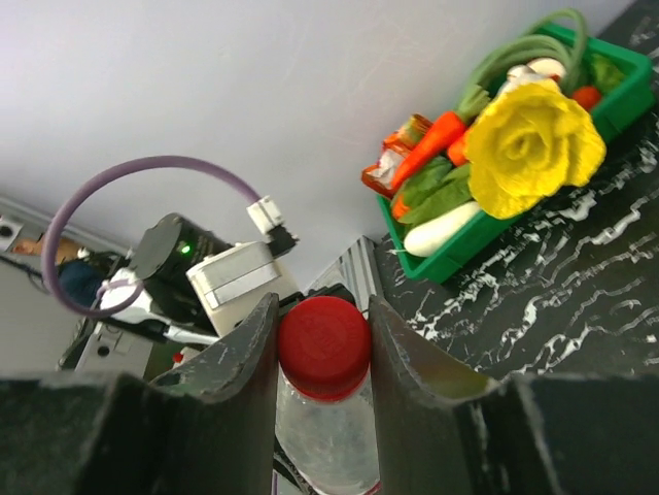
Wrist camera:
Q1. Please report the distance between the lens and the point at (578,93).
A: 50.2 centimeters
B: 23.1 centimeters
C: 109.4 centimeters
D: 238.3 centimeters
A1. A

Q2. Where along the depth axis is the point at (340,91), counting from the camera?
A: 41.0 centimeters
B: 16.1 centimeters
C: 65.3 centimeters
D: 25.7 centimeters
A2. C

Q3. When you look at this photo, can you tell me which of the two, the point at (595,219) or the point at (286,77), is positioned farther away from the camera that took it?
A: the point at (286,77)
B: the point at (595,219)
A3. A

Q4. is the point at (409,199) further away than 40 centimeters from cam
A: No
B: Yes
A4. B

Q5. Find the distance between the point at (611,252) and the camera.
A: 64.3 centimeters
B: 42.9 centimeters
C: 28.6 centimeters
D: 96.3 centimeters
A5. B

Q6. Estimate how far from the lens the point at (67,20) is.
A: 22.4 centimeters
B: 35.4 centimeters
C: 55.9 centimeters
A6. C

